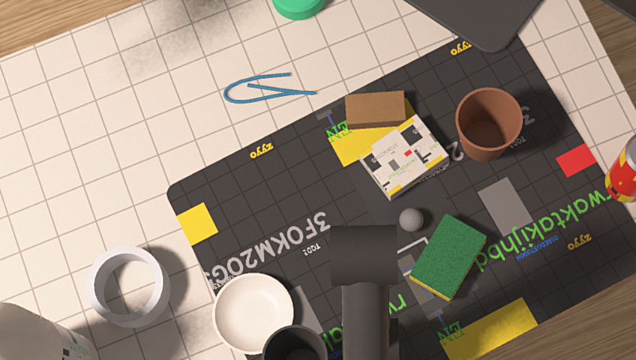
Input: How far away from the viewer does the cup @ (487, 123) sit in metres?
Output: roughly 1.41 m
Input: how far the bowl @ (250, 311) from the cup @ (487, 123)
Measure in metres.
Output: roughly 0.39 m
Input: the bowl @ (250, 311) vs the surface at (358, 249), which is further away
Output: the bowl @ (250, 311)
